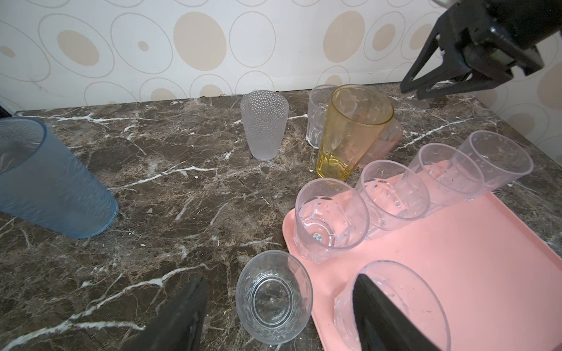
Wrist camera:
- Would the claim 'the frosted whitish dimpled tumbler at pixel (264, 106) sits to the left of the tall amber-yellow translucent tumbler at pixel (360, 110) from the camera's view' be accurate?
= yes
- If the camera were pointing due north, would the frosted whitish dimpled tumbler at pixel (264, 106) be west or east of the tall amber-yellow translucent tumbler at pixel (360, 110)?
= west
